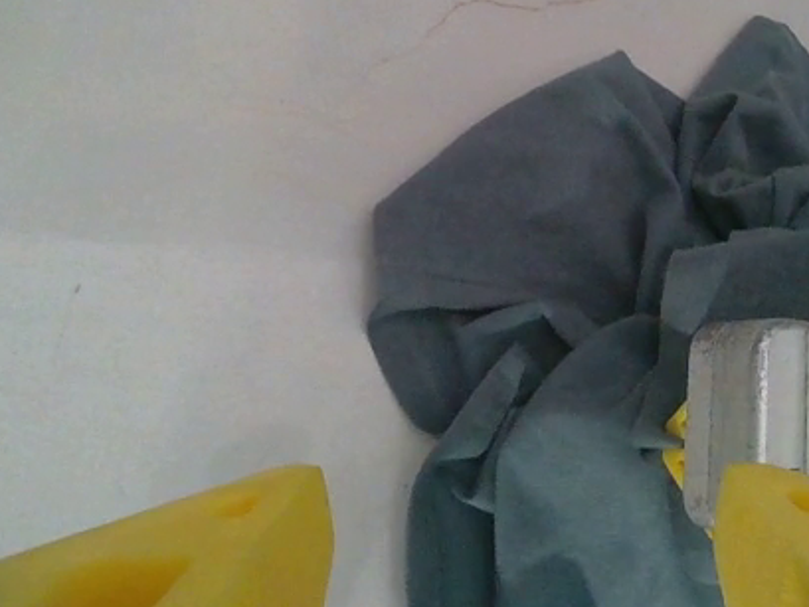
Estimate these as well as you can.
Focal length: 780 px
- left or right for the grey cloth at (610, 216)
- Right.
